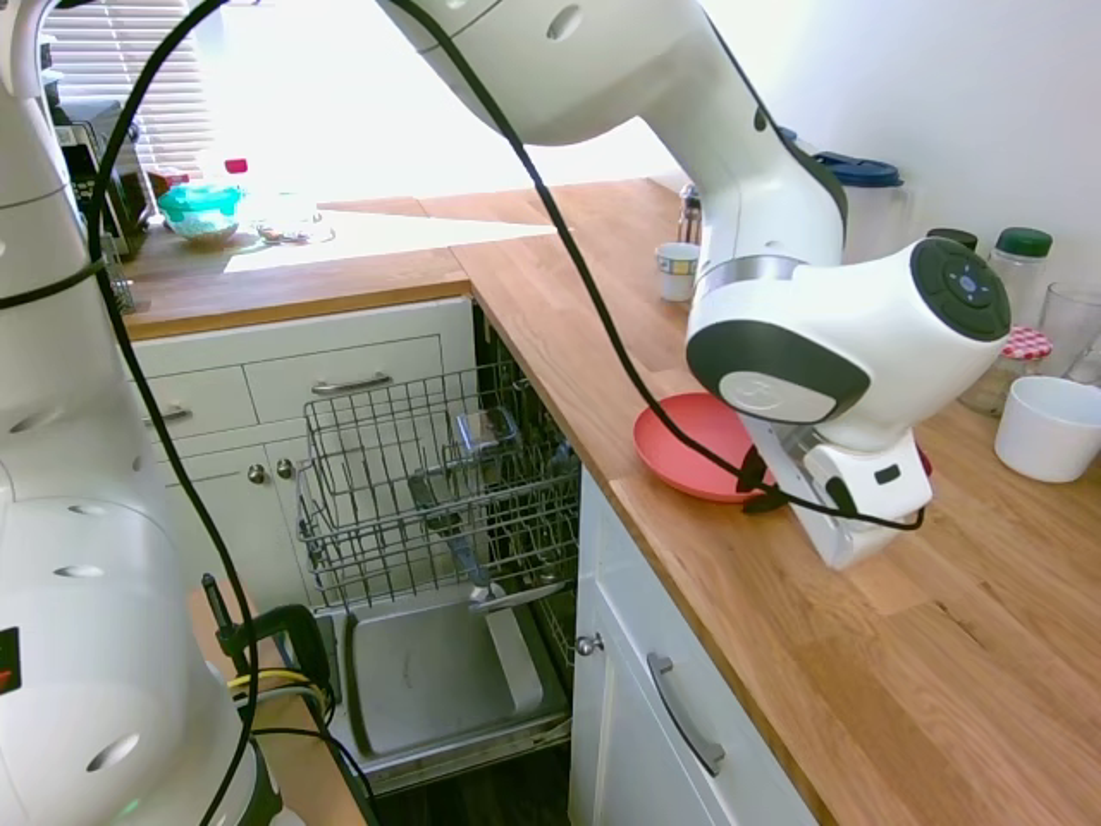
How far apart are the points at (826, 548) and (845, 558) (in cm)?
2.6
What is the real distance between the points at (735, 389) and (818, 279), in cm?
8.1
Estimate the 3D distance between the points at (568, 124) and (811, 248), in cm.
19.9
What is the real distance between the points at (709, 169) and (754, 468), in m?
0.296
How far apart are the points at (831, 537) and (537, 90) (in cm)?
41.4
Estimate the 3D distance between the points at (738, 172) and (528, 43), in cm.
22.1
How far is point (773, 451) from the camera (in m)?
0.571
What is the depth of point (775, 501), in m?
0.605
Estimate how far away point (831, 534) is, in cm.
52.7
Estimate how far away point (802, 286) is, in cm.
38.8
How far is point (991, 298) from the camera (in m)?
0.366
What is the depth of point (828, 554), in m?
0.538
